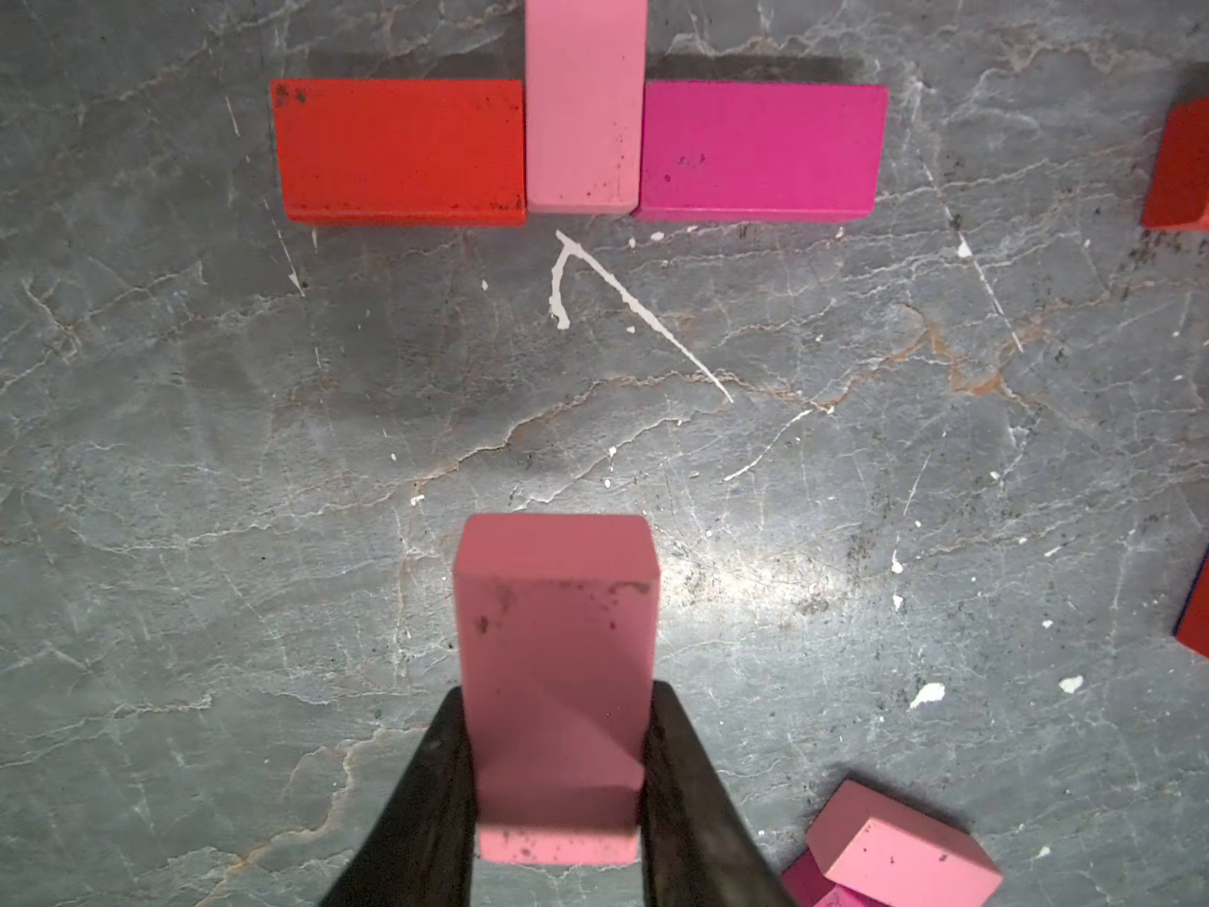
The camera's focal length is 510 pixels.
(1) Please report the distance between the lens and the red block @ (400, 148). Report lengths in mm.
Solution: Its depth is about 124 mm.
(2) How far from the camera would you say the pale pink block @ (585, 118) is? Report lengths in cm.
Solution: Estimated at 12.4 cm.
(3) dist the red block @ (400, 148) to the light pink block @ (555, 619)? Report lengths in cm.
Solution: Looks like 11.2 cm.
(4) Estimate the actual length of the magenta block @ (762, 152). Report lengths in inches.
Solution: It measures roughly 2.3 in.
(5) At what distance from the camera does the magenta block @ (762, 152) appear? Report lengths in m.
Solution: About 0.126 m from the camera.
